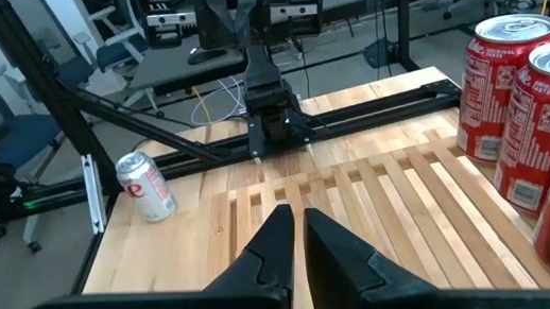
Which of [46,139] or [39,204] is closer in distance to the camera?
[39,204]

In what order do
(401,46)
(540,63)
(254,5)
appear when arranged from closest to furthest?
1. (540,63)
2. (254,5)
3. (401,46)

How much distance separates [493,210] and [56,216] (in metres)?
2.490

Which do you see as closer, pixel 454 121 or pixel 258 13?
pixel 258 13

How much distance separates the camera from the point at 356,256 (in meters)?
0.071

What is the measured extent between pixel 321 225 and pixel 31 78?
645 mm

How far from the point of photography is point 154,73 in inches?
43.27

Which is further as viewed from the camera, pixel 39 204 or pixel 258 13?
pixel 39 204

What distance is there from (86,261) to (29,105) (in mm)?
2242

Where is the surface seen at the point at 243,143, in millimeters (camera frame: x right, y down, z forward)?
(-68, -23, 748)

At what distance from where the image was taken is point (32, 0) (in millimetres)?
2655

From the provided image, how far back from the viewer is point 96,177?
0.666 metres

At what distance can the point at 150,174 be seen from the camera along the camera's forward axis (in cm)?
58.1

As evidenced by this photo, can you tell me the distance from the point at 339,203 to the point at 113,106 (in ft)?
1.652

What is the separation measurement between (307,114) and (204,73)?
15.77 inches

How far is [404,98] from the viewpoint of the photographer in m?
0.737

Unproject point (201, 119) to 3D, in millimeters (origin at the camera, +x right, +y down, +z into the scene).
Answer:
(-565, -267, 2629)

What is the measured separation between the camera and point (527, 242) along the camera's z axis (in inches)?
10.26

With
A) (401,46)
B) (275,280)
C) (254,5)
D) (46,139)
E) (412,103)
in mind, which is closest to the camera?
(275,280)

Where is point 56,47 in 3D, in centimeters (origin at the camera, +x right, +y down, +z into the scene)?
(-180.0, -88.4, 280.7)

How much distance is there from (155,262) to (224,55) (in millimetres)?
697

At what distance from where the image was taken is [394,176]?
0.350 meters

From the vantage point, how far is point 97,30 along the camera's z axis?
3140mm
